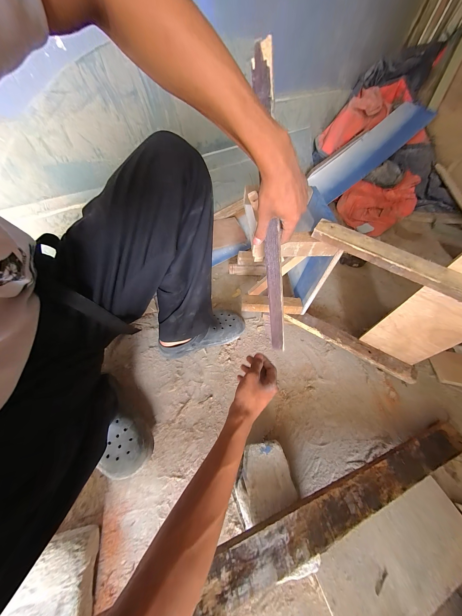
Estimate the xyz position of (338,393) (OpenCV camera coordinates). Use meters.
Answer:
(0.325, 0.256, 0.596)

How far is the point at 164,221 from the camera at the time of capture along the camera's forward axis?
1.033 feet

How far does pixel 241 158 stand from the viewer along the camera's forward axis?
1.02 meters

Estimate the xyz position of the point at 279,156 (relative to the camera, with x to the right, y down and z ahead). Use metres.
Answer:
(0.063, -0.197, 0.257)

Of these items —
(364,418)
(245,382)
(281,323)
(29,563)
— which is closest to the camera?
(29,563)

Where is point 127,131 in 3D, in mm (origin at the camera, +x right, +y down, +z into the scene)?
(-379, -648, 724)

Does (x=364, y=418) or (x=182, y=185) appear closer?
(x=182, y=185)

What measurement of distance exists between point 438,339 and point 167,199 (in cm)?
69.8

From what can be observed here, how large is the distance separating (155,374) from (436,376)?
88.7cm

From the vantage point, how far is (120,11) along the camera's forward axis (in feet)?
0.59

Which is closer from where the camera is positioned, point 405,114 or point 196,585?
point 196,585

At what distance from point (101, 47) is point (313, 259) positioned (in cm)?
86.1

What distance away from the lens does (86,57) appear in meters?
0.56

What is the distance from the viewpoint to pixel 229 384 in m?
0.59

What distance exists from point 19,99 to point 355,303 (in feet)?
4.10

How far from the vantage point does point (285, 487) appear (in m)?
0.41

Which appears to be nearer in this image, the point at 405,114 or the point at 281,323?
the point at 281,323

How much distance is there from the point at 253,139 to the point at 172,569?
48.4cm

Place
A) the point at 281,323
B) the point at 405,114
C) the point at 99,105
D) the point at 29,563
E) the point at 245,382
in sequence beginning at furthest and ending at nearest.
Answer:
1. the point at 405,114
2. the point at 99,105
3. the point at 281,323
4. the point at 245,382
5. the point at 29,563

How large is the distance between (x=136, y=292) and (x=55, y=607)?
1.737 feet

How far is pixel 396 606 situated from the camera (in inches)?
14.37

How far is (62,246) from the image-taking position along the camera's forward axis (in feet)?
1.29

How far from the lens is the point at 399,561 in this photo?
0.39 metres
